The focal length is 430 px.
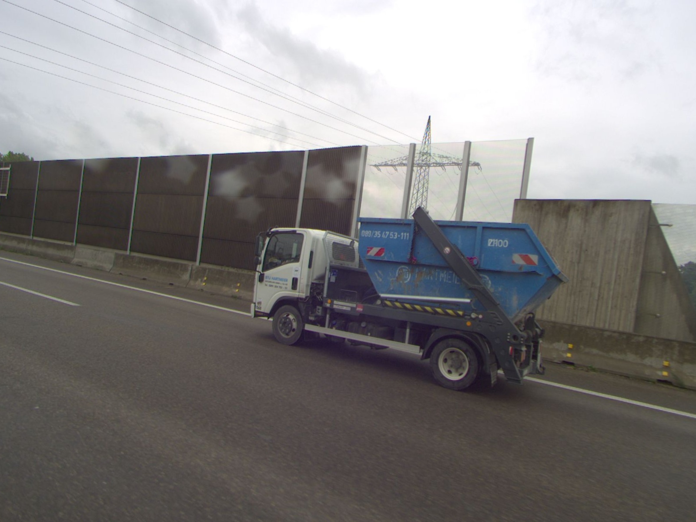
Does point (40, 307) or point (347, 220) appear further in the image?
point (347, 220)

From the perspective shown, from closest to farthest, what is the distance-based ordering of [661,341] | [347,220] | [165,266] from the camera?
[661,341] < [347,220] < [165,266]

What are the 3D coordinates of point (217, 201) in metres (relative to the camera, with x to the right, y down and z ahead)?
(-6.29, -2.76, 20.87)

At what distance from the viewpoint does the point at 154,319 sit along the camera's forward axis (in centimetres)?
887

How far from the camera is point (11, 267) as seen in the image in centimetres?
1603

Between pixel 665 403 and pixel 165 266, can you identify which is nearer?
pixel 665 403

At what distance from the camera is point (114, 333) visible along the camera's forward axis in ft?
23.2

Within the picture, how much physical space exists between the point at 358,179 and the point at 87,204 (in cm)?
1993

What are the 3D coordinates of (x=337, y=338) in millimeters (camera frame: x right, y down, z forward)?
(-195, 1364, 7805)

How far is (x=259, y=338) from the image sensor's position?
8.43 m

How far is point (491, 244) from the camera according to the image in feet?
21.2

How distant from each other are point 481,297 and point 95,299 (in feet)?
30.7

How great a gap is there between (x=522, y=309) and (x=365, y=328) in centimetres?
260

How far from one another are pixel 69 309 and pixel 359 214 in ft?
33.1

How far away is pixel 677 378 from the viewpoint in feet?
31.3

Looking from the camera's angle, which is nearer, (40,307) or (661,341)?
(40,307)

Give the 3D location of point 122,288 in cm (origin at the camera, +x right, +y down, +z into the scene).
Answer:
(-750, 87, 1437)

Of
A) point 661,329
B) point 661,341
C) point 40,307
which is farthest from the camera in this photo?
point 661,329

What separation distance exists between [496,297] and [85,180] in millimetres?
28729

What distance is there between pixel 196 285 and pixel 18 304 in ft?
34.0

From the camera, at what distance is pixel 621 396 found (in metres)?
7.50

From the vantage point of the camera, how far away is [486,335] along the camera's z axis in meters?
6.18

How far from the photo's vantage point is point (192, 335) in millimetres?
7782
